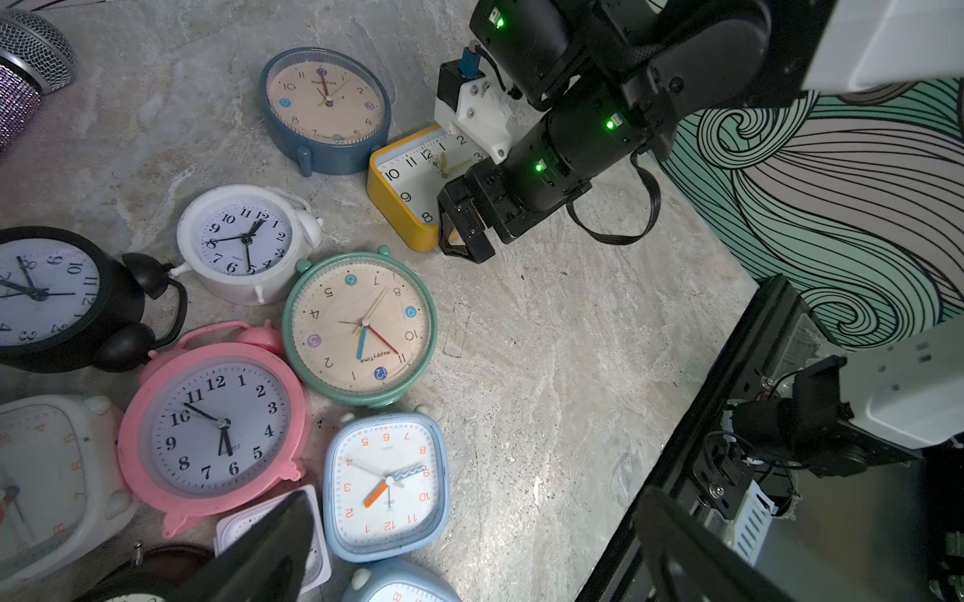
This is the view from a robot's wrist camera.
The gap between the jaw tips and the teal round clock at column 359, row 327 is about 0.220m.
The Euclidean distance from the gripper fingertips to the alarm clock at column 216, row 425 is 0.229m.
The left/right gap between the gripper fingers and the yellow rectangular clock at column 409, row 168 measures 0.067m to the left.
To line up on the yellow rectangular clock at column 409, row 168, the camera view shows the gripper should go up.
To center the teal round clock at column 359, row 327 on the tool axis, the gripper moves 0.099m to the left and 0.057m down.
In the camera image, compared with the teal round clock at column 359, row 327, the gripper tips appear lower.
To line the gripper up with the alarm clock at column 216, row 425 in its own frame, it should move 0.180m to the left and 0.086m down.
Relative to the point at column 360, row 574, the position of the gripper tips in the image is higher.
